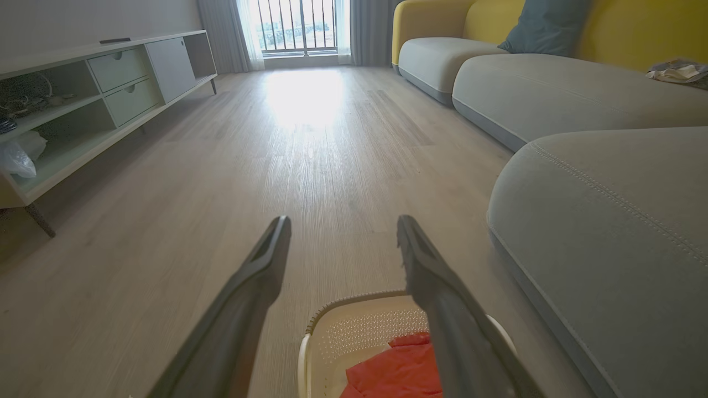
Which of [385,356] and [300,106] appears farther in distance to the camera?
[300,106]

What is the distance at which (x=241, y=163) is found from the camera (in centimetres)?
126.1

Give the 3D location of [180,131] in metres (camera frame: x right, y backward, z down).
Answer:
(-1.048, -1.645, -0.369)

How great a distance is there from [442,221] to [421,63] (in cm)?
169.4

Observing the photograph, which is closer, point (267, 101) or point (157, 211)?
point (157, 211)

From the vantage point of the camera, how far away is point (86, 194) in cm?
108.6

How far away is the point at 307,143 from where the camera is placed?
1.426 m

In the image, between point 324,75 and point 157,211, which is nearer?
point 157,211

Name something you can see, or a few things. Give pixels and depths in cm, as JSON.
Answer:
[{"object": "blue cushion", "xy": [540, 25], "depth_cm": 146.9}, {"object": "basket", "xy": [360, 325], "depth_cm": 50.3}]

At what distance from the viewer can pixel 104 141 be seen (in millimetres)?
1066

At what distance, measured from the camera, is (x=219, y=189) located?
42.29 inches

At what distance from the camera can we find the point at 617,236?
37.5 centimetres

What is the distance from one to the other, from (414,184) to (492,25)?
188.7 cm

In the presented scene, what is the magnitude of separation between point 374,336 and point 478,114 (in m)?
1.332

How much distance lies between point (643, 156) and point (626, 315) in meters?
0.269

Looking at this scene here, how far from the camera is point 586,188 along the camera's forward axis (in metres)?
0.434

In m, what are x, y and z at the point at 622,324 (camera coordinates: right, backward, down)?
(0.379, -0.358, 0.185)

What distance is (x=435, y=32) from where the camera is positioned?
8.570 ft
